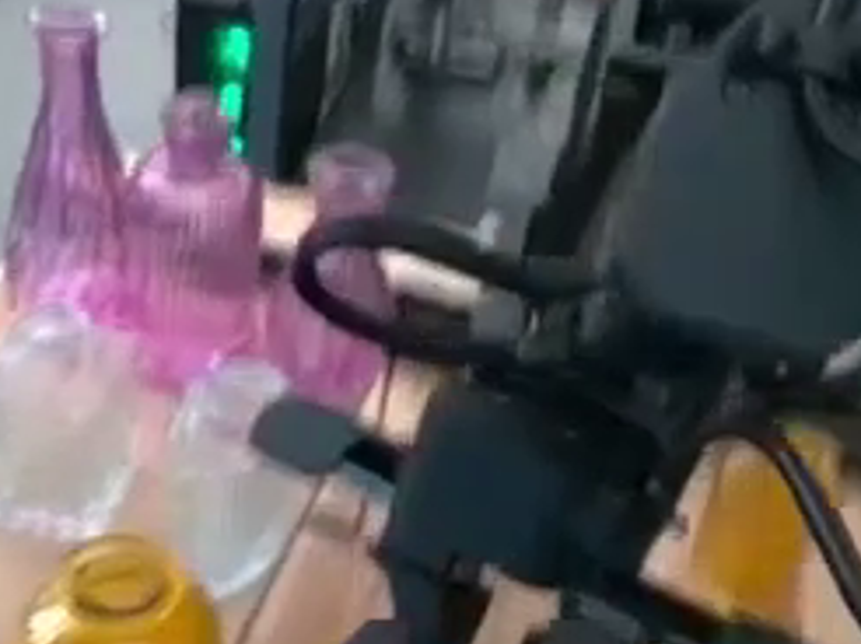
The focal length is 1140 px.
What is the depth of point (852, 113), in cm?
23.1
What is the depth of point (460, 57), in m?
2.91
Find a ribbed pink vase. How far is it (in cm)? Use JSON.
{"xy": [190, 190], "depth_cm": 46.9}
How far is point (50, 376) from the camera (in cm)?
41.2
